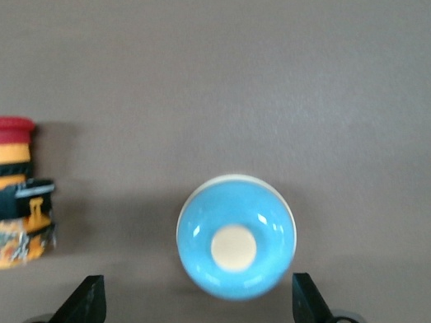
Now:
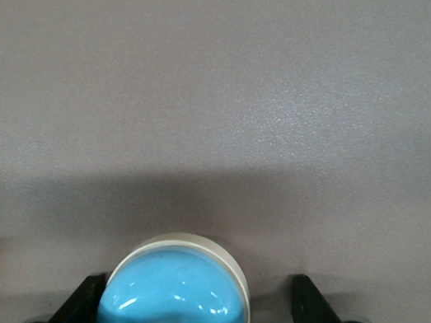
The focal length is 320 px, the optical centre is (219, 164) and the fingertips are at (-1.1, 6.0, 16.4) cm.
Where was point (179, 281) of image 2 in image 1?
[245, 200]
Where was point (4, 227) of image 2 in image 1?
[92, 171]
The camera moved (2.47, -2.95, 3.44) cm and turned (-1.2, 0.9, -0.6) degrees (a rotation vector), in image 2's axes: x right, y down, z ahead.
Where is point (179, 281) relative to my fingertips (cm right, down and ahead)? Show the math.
Match in image 1: (245, 200)
Lens distortion: small
Corrected for the turn = (245, 200) rotated by (1.2, -0.9, 0.6) degrees = (240, 193)
Shift in y = 193 - 281 = -88 px
Pixels from centre = 193 - 164 = 29 px
Depth = (focal length · move down - pixels from centre · move ahead) / shift = (320 · (-2.95) - 29 · 3.44) / (-88) = (-944 - 99.76) / (-88) = -1043.76 / (-88) = 11.9 cm
Right of the camera = (x - centre x) · depth / focal length = (179 - 219) · 11.9 / 320 = -1.5 cm
Down from the camera = (y - centre y) · depth / focal length = (281 - 164) · 11.9 / 320 = 4.4 cm
From the fingertips = (right, down, depth) - fingertips = (-1.5, 4.4, 11.9) - (-1.1, 6.0, 16.4) = (-0.4, -1.6, -4.5) cm
Between the fingers? no
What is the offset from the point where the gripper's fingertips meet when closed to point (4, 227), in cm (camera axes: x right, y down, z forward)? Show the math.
Match in image 1: (92, 171)
Lens distortion: small
Corrected for the turn = (92, 171) rotated by (1.2, -0.9, 0.6) degrees = (86, 163)
Shift in x = 86 - 4 = 82 px
Pixels from centre = 86 - 219 = -133 px
Depth = (focal length · move right - pixels from centre · move ahead) / shift = (320 · 2.47 - (-133) · 3.44) / 82 = (790.4 - (-457.52)) / 82 = 1247.92 / 82 = 15.2 cm
Right of the camera = (x - centre x) · depth / focal length = (4 - 219) · 15.2 / 320 = -10.2 cm
Down from the camera = (y - centre y) · depth / focal length = (227 - 164) · 15.2 / 320 = 3.0 cm
From the fingertips = (right, down, depth) - fingertips = (-10.2, 3.0, 15.2) - (-1.1, 6.0, 16.4) = (-9.1, -3.0, -1.2) cm
Between the fingers? no
